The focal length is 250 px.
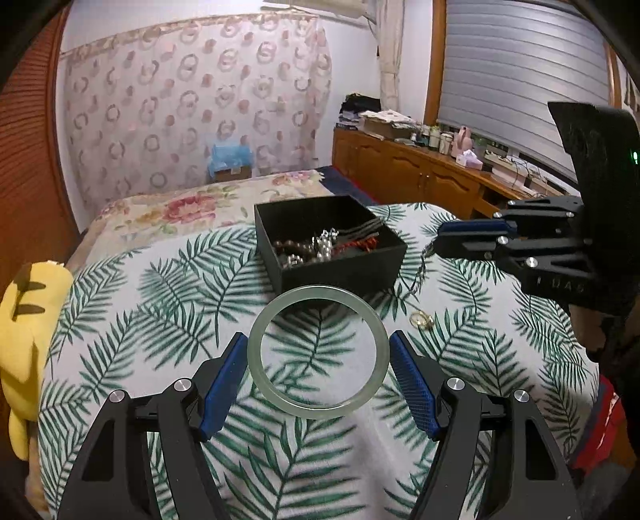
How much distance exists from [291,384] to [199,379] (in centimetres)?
10.9

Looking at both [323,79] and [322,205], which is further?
[323,79]

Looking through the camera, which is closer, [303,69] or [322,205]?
[322,205]

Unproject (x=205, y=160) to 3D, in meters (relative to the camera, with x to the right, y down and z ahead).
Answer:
(-0.946, -0.927, 1.729)

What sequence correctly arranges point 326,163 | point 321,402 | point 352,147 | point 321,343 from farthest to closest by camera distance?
point 326,163
point 352,147
point 321,343
point 321,402

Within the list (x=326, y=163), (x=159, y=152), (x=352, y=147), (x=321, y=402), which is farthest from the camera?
(x=326, y=163)

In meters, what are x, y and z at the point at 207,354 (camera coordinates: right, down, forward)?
(-0.095, 0.069, 0.184)

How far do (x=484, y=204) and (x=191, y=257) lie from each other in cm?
135.2

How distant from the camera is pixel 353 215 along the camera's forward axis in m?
0.311

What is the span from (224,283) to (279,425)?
16.0 centimetres

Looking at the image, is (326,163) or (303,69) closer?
(303,69)

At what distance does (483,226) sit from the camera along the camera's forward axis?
0.143 m

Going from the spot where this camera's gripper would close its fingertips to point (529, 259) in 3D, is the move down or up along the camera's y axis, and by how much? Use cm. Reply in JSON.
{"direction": "up", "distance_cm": 4.1}

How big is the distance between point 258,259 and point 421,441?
251 mm

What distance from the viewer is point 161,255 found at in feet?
0.912

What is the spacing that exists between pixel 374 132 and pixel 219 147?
125.7 centimetres

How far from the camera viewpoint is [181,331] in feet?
0.647

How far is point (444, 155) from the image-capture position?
54.85 inches

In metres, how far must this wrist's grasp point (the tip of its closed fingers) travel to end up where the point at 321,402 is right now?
0.069

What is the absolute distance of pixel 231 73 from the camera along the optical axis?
1370 millimetres

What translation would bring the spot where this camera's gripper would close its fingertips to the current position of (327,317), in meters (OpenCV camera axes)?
(0.007, 0.007, 0.097)

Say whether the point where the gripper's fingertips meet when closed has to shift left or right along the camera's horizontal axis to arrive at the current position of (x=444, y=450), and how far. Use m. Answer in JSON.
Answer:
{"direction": "right", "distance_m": 0.033}

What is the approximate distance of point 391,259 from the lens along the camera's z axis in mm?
231

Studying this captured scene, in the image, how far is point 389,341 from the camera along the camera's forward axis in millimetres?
116

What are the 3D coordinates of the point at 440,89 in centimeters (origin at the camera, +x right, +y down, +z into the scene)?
(97.2, -147.3, 138.9)

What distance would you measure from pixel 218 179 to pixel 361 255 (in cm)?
180.6

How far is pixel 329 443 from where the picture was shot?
138 mm
